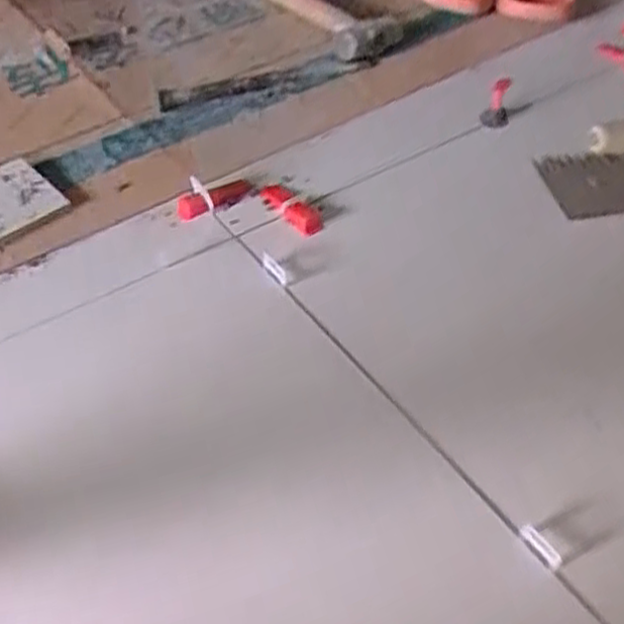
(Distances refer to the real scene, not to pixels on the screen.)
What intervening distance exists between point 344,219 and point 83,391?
310mm

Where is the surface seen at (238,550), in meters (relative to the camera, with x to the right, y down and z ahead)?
(-0.060, 0.196, 0.603)

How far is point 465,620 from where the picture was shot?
56.1cm

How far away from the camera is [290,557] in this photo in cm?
60.7

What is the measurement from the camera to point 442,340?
0.750 metres

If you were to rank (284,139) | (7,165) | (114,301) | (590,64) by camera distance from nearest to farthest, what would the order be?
(114,301), (7,165), (284,139), (590,64)

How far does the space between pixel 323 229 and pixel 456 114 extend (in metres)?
0.291

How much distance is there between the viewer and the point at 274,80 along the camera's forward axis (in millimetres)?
980

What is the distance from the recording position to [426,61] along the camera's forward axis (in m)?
1.077

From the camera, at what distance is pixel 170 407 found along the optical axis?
69.6 centimetres

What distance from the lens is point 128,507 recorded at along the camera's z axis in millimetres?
586

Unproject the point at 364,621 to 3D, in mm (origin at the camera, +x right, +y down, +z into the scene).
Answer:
(41, 245, 581)

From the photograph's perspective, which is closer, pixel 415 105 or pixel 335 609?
pixel 335 609

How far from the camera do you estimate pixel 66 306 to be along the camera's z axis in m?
0.676

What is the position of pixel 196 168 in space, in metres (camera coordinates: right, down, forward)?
(-0.127, -0.158, 0.805)

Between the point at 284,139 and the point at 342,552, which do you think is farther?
the point at 284,139

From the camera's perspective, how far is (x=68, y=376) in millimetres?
664

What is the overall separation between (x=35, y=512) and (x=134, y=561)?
0.086 metres

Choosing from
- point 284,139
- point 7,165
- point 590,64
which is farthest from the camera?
point 590,64

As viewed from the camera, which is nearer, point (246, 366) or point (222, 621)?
point (222, 621)

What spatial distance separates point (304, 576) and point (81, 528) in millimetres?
182

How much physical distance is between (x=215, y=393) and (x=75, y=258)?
0.189 metres

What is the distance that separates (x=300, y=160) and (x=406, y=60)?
30.4 centimetres
